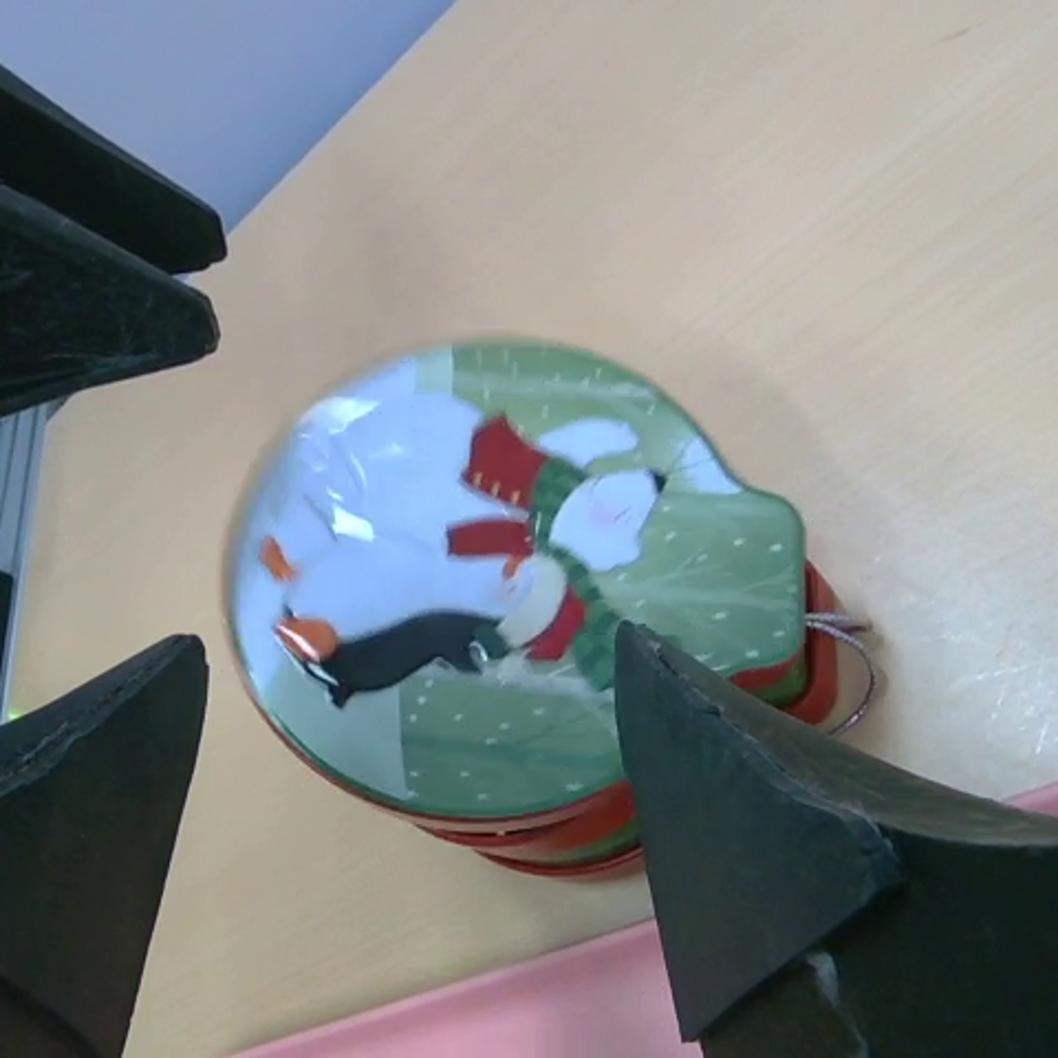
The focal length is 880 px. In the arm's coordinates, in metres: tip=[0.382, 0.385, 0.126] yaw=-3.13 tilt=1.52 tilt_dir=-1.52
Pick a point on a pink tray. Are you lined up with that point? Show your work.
Pink tray: pixel (589, 1001)
Where the gripper would land, going straight down: (534, 725)
Offset right in the image ≈ -0.022 m, after correcting for the viewing angle (in raw pixels, the point is right of the landing spot)
Offset up in the image ≈ -0.042 m
Image right, in the arm's axes = (cos(yaw), sin(yaw)) = (cos(-3.13), sin(-3.13)) = (-1.000, -0.012)
Image up, in the arm's axes = (-sin(yaw), cos(yaw)) = (0.012, -1.000)
Move = offset right × image right + offset up × image up = -0.022 × (-1.000, -0.012) + (-0.042) × (0.012, -1.000) = (0.021, 0.042) m
Target = tip + move = (0.382, 0.385) + (0.021, 0.042) = (0.403, 0.427) m
Length of the move = √(0.021² + 0.042²) = 0.047 m
Lined up (within 0.02 m)? 0.047 ≥ 0.02, so no
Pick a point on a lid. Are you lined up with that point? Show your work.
Lid: pixel (457, 527)
Where the gripper would land, going straight down: (534, 725)
Offset right in the image ≈ -0.008 m
Offset up in the image ≈ 0.046 m
Image right, in the arm's axes = (cos(yaw), sin(yaw)) = (cos(-3.13), sin(-3.13)) = (-1.000, -0.012)
Image up, in the arm's axes = (-sin(yaw), cos(yaw)) = (0.012, -1.000)
Move = offset right × image right + offset up × image up = -0.008 × (-1.000, -0.012) + 0.046 × (0.012, -1.000) = (0.009, -0.046) m
Target = tip + move = (0.382, 0.385) + (0.009, -0.046) = (0.391, 0.339) m
Length of the move = √(0.009² + (-0.046)²) = 0.047 m
Lined up (within 0.02 m)? 0.047 ≥ 0.02, so no
